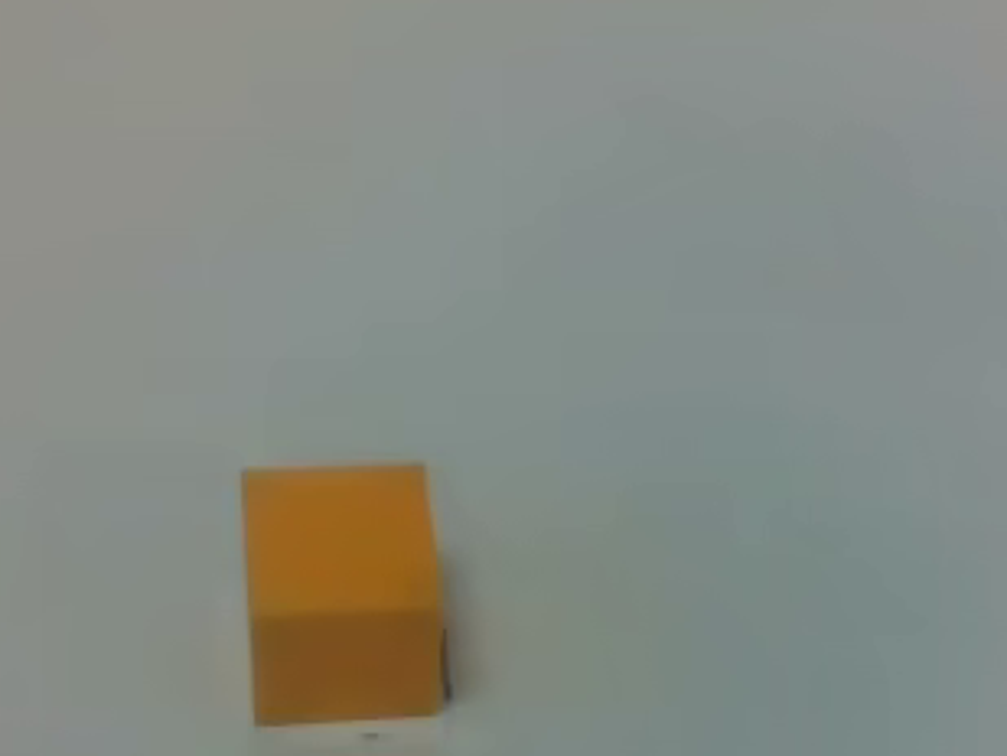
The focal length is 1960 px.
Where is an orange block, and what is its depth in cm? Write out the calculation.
Pixel: (347, 581)
Edges: (338, 472), (353, 719)
Apparent size = √((353 − 338)² + (719 − 472)²) = 247 px
Real size ≈ 5.4 cm
Depth = focal length × real size ÷ apparent size = 1960 × 5.4 ÷ 247 = 42.9 cm
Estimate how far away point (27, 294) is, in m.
0.510
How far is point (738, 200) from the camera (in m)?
0.555
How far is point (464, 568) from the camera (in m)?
0.463
